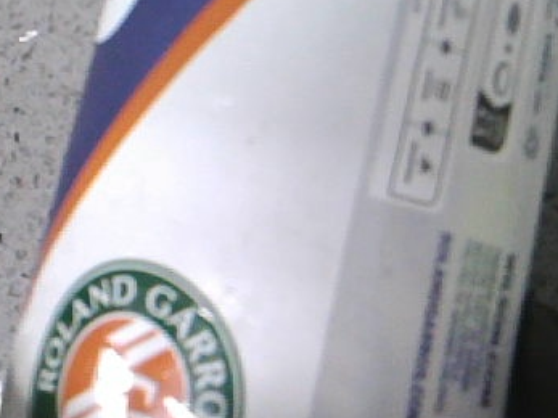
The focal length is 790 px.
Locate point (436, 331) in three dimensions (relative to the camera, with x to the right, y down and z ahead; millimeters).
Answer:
(18, 14, 93)

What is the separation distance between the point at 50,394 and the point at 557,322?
0.218 ft

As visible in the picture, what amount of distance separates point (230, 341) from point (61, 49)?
113 millimetres

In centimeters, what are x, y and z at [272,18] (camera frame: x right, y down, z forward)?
(-0.1, -2.2, 9.0)

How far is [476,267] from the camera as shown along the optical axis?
3.80 inches

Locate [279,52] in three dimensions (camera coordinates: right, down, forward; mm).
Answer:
(0, -18, 89)

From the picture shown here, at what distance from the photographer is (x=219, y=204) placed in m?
0.089

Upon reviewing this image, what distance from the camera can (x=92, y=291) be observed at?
92mm

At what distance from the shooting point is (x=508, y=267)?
0.331 feet

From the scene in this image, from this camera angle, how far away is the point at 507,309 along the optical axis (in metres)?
0.101

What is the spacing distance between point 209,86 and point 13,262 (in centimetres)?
10.0

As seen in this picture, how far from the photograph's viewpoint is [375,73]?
0.090 metres

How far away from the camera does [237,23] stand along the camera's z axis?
0.297 ft

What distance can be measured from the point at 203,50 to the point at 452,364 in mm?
47

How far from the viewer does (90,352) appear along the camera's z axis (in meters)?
0.091

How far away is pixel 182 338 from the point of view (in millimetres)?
88

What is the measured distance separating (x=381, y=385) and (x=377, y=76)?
34 mm
